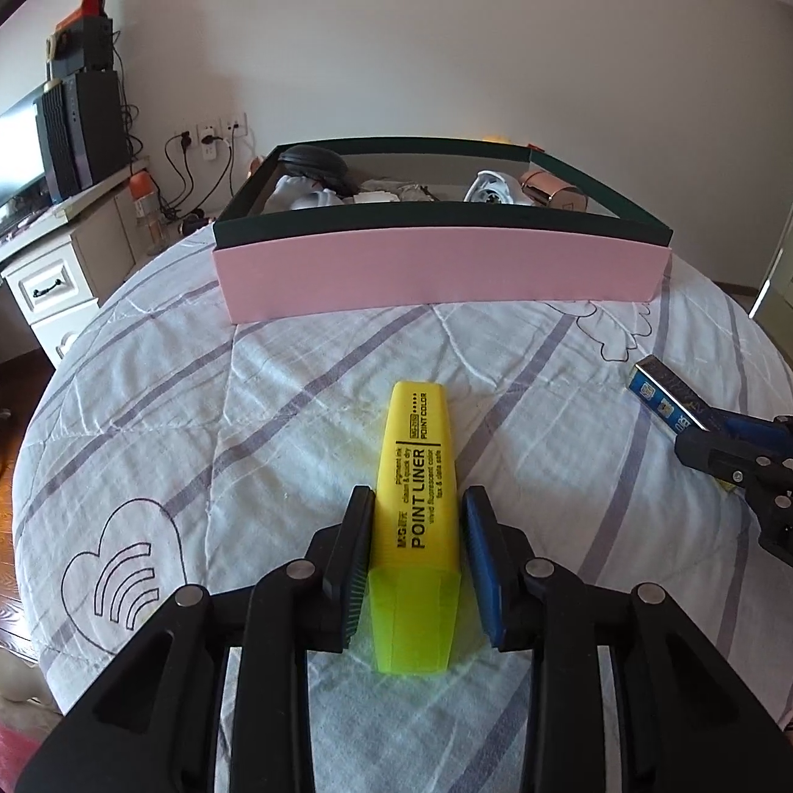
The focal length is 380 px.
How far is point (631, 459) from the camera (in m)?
0.136
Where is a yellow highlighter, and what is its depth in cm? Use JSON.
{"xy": [415, 576], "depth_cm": 8.7}
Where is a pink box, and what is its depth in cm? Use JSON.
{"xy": [374, 268], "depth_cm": 18.4}
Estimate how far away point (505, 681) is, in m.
0.082
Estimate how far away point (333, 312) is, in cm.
19.3
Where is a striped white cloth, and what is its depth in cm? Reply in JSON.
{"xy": [188, 447], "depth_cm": 12.9}
